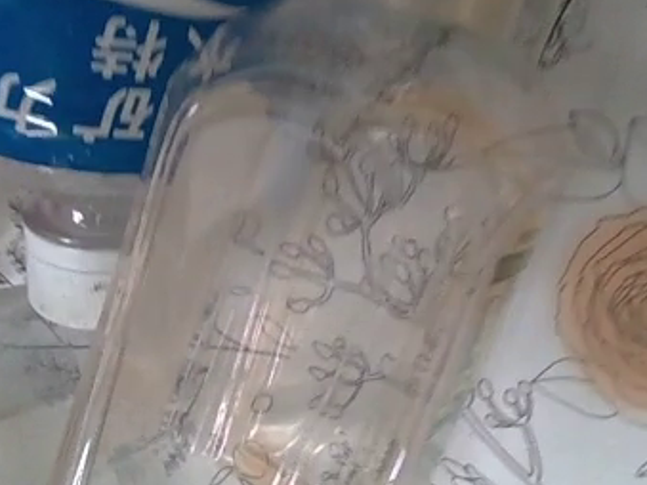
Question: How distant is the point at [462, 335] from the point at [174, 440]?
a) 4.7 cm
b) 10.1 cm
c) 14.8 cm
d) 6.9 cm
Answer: d) 6.9 cm

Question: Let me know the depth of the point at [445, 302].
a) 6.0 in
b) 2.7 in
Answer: a) 6.0 in

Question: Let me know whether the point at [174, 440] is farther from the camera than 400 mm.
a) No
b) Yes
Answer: a) No

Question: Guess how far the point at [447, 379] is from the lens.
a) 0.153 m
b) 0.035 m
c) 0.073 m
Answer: a) 0.153 m

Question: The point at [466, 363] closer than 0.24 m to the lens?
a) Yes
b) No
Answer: a) Yes

